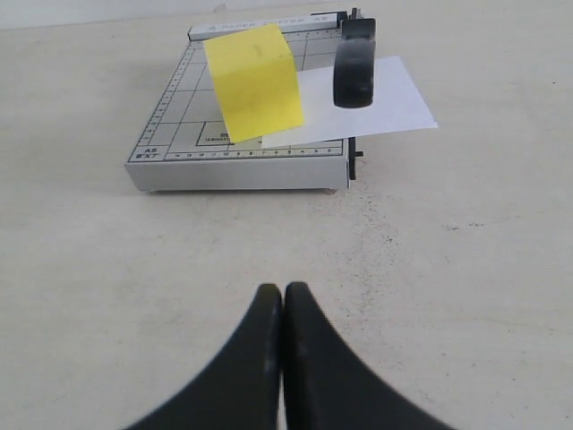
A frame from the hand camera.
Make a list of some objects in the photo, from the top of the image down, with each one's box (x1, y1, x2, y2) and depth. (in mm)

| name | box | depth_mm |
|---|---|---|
| gray paper cutter | [124, 12, 362, 192] | 358 |
| yellow sticky note pad | [203, 24, 304, 143] | 313 |
| white paper sheet | [262, 56, 438, 148] | 350 |

